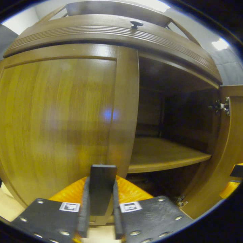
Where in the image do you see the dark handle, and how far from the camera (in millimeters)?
(103, 189), 96 millimeters

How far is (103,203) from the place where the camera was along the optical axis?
0.096m

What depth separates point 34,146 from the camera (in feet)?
0.364

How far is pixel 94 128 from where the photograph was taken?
0.436ft

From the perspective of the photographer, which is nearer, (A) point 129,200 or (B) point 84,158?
(A) point 129,200

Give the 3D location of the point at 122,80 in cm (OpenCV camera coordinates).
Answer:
(0.4, -6.2, 13.7)

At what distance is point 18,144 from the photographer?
0.102m

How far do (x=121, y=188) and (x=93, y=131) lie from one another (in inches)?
3.35

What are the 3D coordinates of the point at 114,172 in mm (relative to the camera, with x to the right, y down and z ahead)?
(-5, 60, 100)

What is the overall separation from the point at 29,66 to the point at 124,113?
17.0 cm

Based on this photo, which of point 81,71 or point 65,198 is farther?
point 81,71

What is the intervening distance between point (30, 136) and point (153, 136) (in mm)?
545

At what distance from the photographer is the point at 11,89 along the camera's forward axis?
9.3 centimetres

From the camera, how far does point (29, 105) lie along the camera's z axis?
0.106m

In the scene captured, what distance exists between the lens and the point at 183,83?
0.904 ft

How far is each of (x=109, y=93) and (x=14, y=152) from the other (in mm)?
181

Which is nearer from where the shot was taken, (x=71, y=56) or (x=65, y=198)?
(x=65, y=198)

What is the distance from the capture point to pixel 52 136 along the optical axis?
11.9cm
